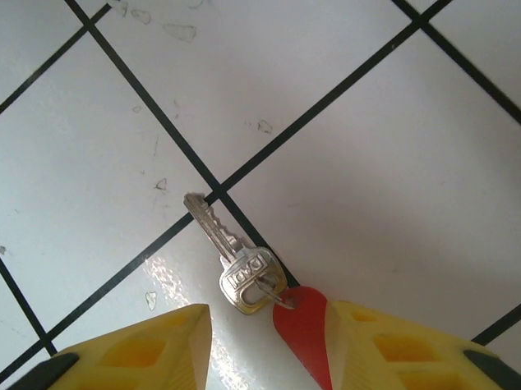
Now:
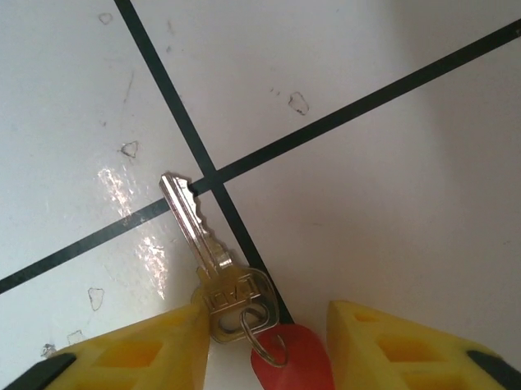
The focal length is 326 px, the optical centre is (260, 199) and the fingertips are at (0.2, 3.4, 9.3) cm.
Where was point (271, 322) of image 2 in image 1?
[281, 286]
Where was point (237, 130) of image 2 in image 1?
[228, 154]
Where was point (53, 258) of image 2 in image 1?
[119, 275]
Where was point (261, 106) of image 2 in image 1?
[241, 135]
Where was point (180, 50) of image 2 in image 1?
[184, 115]
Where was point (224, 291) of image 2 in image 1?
[242, 269]
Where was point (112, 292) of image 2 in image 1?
[162, 293]
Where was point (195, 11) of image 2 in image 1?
[189, 91]
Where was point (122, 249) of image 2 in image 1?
[165, 257]
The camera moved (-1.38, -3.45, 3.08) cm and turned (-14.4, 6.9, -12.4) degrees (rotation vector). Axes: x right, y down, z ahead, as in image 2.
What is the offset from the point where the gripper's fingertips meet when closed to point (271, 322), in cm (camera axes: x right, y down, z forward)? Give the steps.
Same point in image 1: (281, 286)
Lens distortion: small
Without the rotation = (281, 286) rotated by (14.4, -6.9, 12.4) degrees = (232, 201)
Disparity in y = 201 − 322 = -121 px
Pixels from centre = 201 − 199 = 2 px
Depth = (focal length × move down − pixels from centre × move ahead) ÷ disparity = (326 × (-3.45) − 2 × 3.08) ÷ (-121) = (-1124.7 − 6.16) ÷ (-121) = -1130.86 ÷ (-121) = 9.3 cm
Right of the camera = (x − centre x) × depth ÷ focal length = (271 − 260) × 9.3 ÷ 326 = 0.3 cm
Down from the camera = (y − centre y) × depth ÷ focal length = (322 − 199) × 9.3 ÷ 326 = 3.5 cm
From the fingertips = (right, down, depth) − fingertips = (0.3, 3.5, 9.3) − (0.2, 3.4, 9.3) = (0.1, 0.1, 0.0) cm
Would the fingertips close on that exact spot? yes
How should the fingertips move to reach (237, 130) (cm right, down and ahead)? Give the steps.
Same point in image 1: (228, 154)
Lens distortion: small
Without the rotation = (228, 154) rotated by (14.4, -6.9, 12.4) degrees = (205, 53)
Disparity in y = 53 − 130 = -77 px
Pixels from centre = 53 − 199 = -146 px
Depth = (focal length × move down − pixels from centre × move ahead) ÷ disparity = (326 × (-3.45) − (-146) × 3.08) ÷ (-77) = (-1124.7 − (-449.68)) ÷ (-77) = -675.02 ÷ (-77) = 8.8 cm
Right of the camera = (x − centre x) × depth ÷ focal length = (237 − 260) × 8.8 ÷ 326 = -0.6 cm
Down from the camera = (y − centre y) × depth ÷ focal length = (130 − 199) × 8.8 ÷ 326 = -1.9 cm
From the fingertips = (right, down, depth) − fingertips = (-0.6, -1.9, 8.8) − (0.2, 3.4, 9.3) = (-0.8, -5.3, -0.5) cm
Would the fingertips close on that exact spot? no
